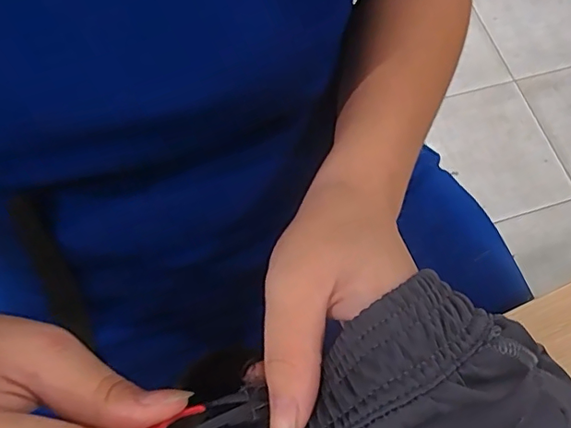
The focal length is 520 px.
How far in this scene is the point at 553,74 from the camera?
1.389 meters

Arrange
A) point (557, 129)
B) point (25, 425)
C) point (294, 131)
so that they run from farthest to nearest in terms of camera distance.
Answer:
point (557, 129) → point (294, 131) → point (25, 425)

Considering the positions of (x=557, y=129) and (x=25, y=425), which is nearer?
(x=25, y=425)

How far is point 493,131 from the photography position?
4.350ft

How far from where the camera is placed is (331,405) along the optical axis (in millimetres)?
177

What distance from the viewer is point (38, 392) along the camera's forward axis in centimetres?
20.1

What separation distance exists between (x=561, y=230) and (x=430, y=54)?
104.2cm

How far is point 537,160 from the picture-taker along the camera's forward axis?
1263mm

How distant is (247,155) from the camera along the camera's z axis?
343mm

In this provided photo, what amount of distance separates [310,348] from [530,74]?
1.459 metres

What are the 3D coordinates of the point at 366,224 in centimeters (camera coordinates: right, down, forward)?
(3.5, 0.5, 21.4)

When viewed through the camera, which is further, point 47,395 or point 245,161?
point 245,161

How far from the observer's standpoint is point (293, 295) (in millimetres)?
197

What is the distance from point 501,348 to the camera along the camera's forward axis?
0.572ft

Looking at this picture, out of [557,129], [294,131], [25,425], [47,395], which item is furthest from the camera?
[557,129]

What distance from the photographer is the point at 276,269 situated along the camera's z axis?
0.209m

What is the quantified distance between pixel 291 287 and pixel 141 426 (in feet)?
0.233

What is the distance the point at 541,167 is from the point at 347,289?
1.247m

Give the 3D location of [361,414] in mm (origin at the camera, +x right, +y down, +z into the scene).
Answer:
(25, 66, 163)

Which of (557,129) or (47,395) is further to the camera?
(557,129)

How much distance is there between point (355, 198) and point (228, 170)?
0.443ft

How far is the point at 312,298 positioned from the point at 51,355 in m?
0.094

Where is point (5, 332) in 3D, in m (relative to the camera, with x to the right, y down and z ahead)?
(-0.094, 0.043, 0.207)
